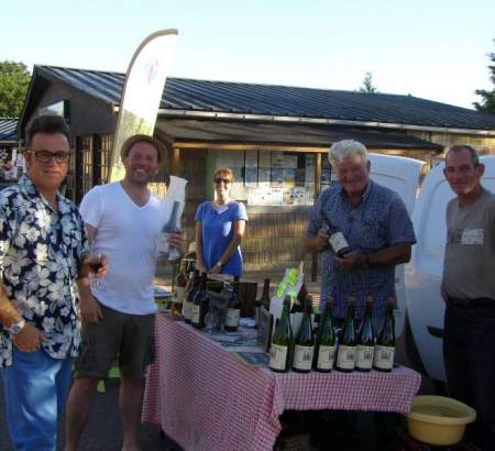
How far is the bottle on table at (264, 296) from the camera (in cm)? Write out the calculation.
Edge pixels: (267, 277), (267, 311)
Actual size: about 22.2 cm
Size in the image = 311 - 277 = 34 px
Focal length: about 680 px
Distance = focal length * actual size / size in the image = 680 * 22.2 / 34 = 444.0 cm
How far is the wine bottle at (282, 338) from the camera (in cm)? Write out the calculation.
Edge pixels: (287, 295), (277, 371)
Actual size: about 37.2 cm
Size in the image = sqrt((287 - 277)^2 + (371 - 295)^2) = 77 px
Distance = focal length * actual size / size in the image = 680 * 37.2 / 77 = 328.5 cm
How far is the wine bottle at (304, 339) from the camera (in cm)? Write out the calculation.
Edge pixels: (309, 296), (301, 372)
Actual size: about 37.2 cm
Size in the image = sqrt((309 - 301)^2 + (372 - 296)^2) = 76 px
Distance = focal length * actual size / size in the image = 680 * 37.2 / 76 = 332.8 cm
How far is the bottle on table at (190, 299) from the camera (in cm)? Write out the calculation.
Edge pixels: (197, 271), (184, 320)
Actual size: about 32.8 cm
Size in the image = sqrt((197 - 184)^2 + (320 - 271)^2) = 51 px
Distance = focal length * actual size / size in the image = 680 * 32.8 / 51 = 437.3 cm
